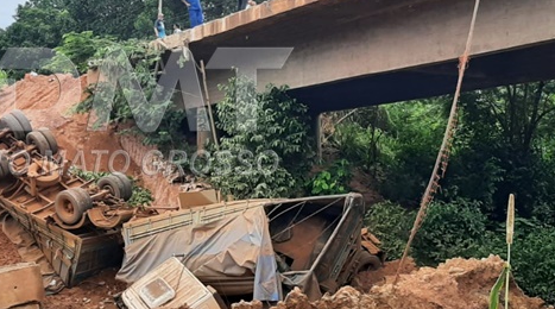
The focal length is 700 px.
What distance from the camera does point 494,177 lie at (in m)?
15.8

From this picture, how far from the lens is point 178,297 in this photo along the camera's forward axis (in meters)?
8.57

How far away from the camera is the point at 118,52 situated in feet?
54.8

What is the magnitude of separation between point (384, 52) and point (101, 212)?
18.7 ft

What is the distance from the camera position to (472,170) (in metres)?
16.3

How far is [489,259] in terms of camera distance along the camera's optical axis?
9360 mm

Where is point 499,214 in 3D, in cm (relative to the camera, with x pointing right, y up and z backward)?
(490, -134, -1592)

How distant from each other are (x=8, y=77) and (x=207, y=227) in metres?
15.8

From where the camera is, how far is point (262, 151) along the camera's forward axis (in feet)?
49.8

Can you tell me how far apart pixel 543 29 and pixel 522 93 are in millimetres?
7857

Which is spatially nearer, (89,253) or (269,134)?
(89,253)

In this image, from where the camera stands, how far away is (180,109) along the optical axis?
17.1 m

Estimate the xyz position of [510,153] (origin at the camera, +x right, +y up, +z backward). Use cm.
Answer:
(535, 1, -1662)

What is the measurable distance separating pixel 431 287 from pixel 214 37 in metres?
8.35

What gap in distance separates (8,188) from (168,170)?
4.42 metres

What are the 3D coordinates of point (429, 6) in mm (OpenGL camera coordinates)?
(2488, 2437, -11800)

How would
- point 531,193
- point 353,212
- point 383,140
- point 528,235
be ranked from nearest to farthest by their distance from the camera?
1. point 353,212
2. point 528,235
3. point 531,193
4. point 383,140

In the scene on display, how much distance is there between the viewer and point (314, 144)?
55.6 feet

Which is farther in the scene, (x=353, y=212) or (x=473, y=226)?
(x=473, y=226)

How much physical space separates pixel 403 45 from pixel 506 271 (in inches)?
405

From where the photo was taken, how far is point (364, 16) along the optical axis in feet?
42.4

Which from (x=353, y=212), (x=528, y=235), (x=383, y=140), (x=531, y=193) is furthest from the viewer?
(x=383, y=140)

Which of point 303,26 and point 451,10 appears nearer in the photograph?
point 451,10
